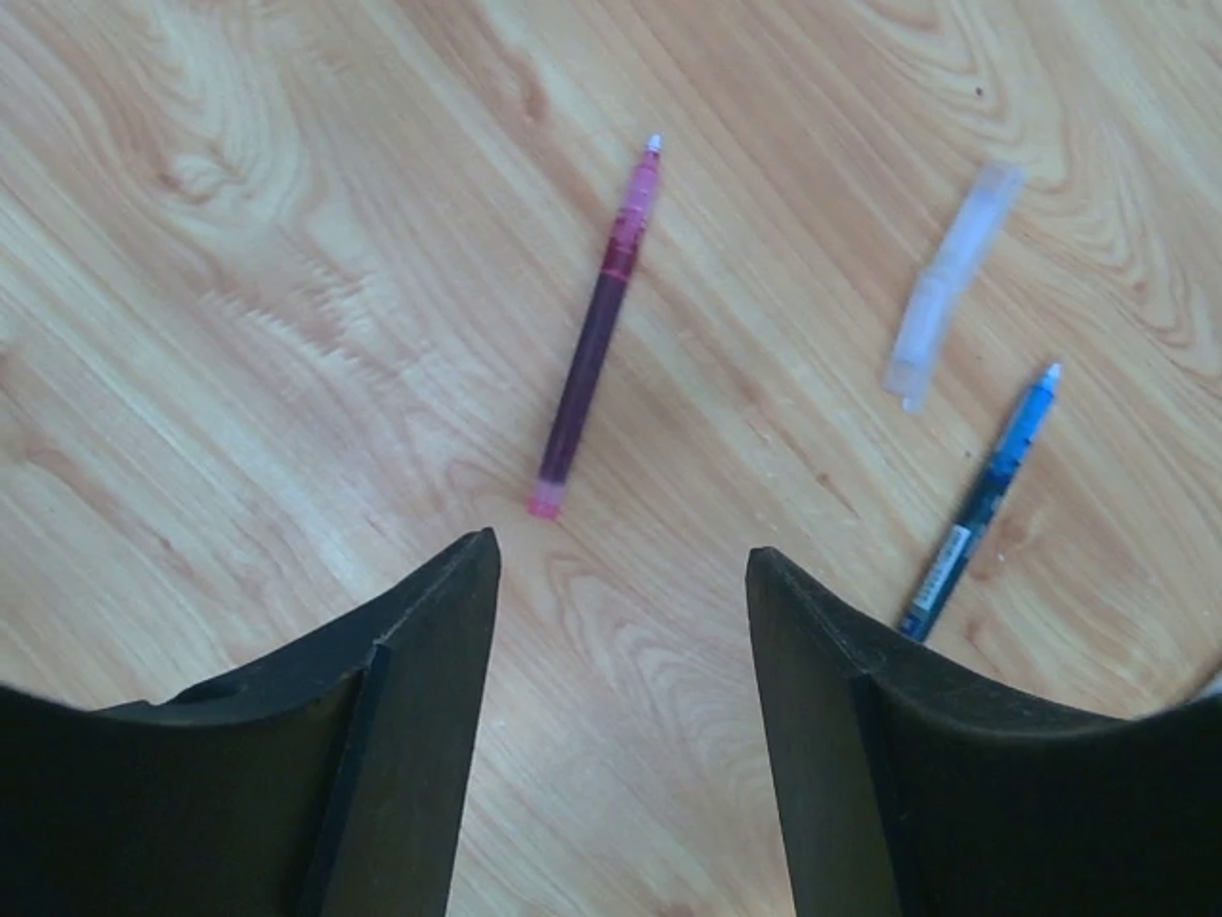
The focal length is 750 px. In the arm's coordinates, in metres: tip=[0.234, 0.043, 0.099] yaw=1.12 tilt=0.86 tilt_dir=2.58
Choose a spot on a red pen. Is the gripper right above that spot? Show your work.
Red pen: at (642, 190)
Where the gripper would land: (585, 516)
Error right in the picture ≈ 0.014 m
Error up in the picture ≈ 0.100 m
Picture right, in the arm's axes = (cos(yaw), sin(yaw)) = (cos(1.12), sin(1.12)) = (0.436, 0.900)
Picture up, in the arm's axes = (-sin(yaw), cos(yaw)) = (-0.900, 0.436)
Move = error right × picture right + error up × picture up = 0.014 × (0.436, 0.900) + 0.100 × (-0.900, 0.436) = (-0.084, 0.056) m
Target = tip + move = (0.234, 0.043) + (-0.084, 0.056) = (0.150, 0.099) m
Distance to move = √((-0.084)² + 0.056²) = 0.101 m
Lined up (within 0.02 m)? 0.101 ≥ 0.02, so no
